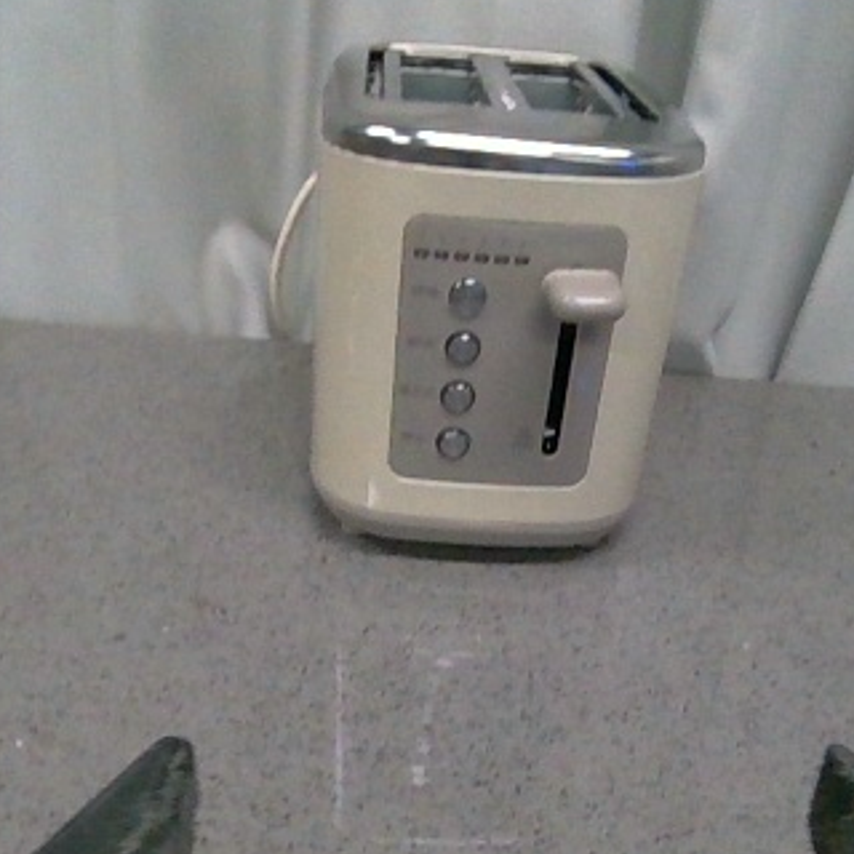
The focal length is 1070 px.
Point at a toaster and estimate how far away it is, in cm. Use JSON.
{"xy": [505, 190], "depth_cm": 39.2}
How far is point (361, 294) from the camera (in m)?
0.419
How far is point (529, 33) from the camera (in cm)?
59.2
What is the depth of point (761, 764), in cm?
38.7
